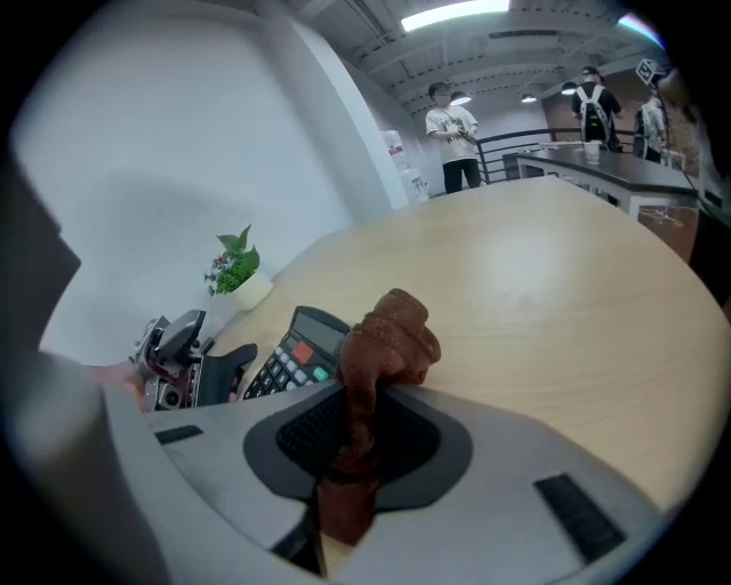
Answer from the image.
Q: Check which of pixel x=392, y=193 and the crumpled brown cloth seen at x=388, y=337 is farther from the camera.
A: pixel x=392, y=193
Q: Which is nearest the camera out of pixel x=217, y=202 and pixel x=408, y=330?
A: pixel x=408, y=330
Q: which of pixel x=252, y=249 and pixel x=316, y=303 does the camera see from farther away
A: pixel x=252, y=249
